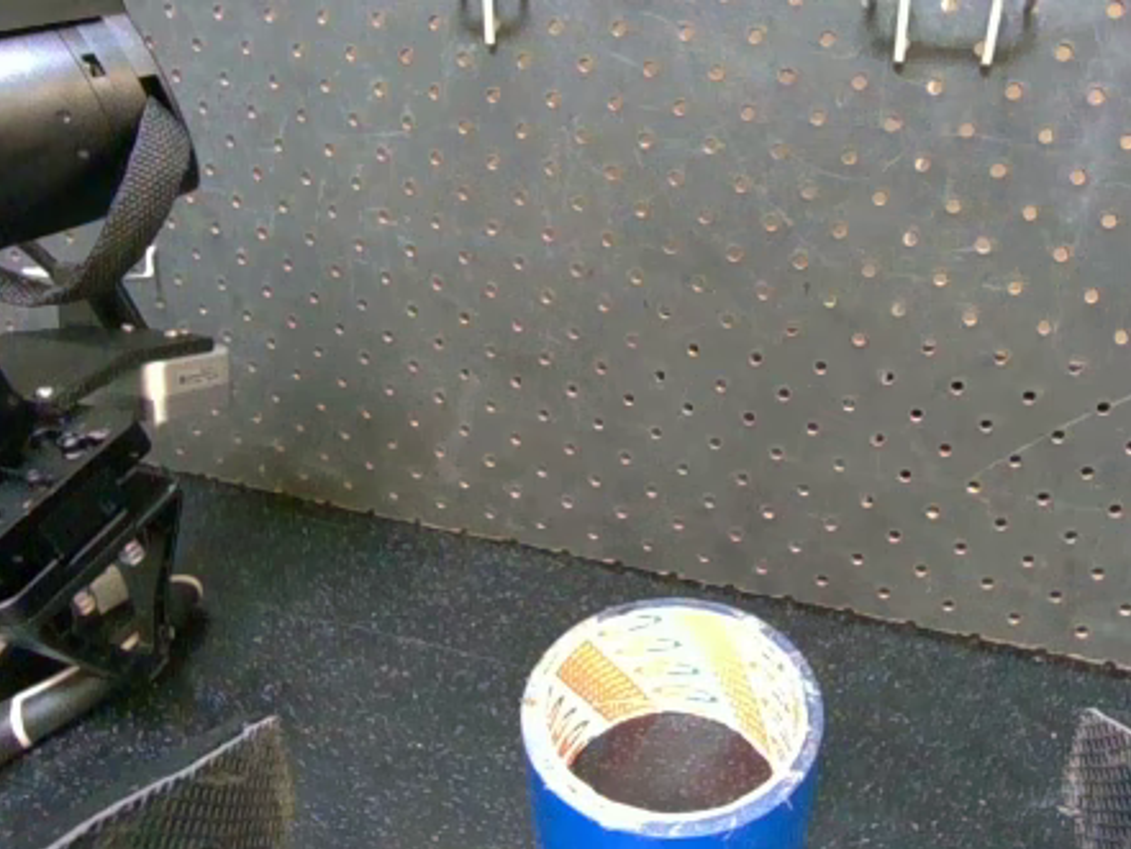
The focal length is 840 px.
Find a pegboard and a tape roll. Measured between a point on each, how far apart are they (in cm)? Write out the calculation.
Pegboard: at (996, 355), depth ~ 31.2 cm
Tape roll: at (670, 704), depth ~ 29.0 cm
Offset across the image ~ 17.3 cm
Depth offset = 31.2 - 29.0 = 2.2 cm
Distance = sqrt(offset across the image**2 + depth offset**2) = sqrt(17.3**2 + 2.2**2) = 17.4 cm
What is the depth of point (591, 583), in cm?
37.5
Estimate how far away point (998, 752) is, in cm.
29.8
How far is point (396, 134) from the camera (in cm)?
34.9
